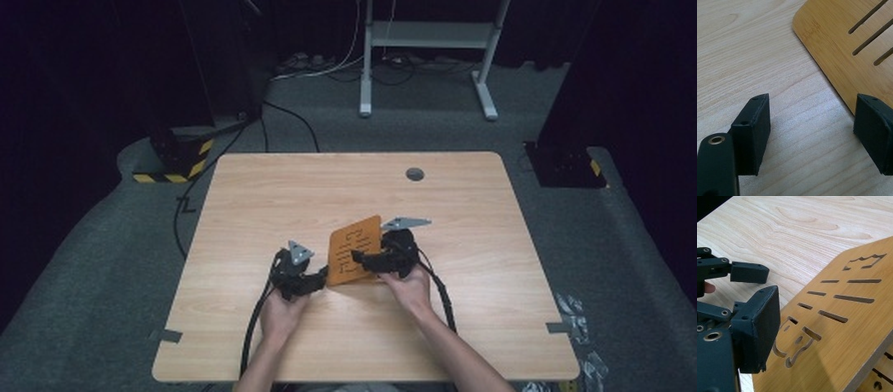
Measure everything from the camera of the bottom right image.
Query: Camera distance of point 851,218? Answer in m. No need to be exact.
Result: 0.24 m.
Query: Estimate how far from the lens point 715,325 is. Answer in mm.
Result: Depth: 160 mm.
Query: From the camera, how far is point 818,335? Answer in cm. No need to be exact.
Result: The depth is 9 cm.
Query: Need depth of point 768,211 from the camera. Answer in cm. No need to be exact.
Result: The camera is 33 cm from point 768,211.
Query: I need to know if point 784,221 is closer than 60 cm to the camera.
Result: yes
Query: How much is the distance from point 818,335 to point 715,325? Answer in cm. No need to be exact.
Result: ~10 cm
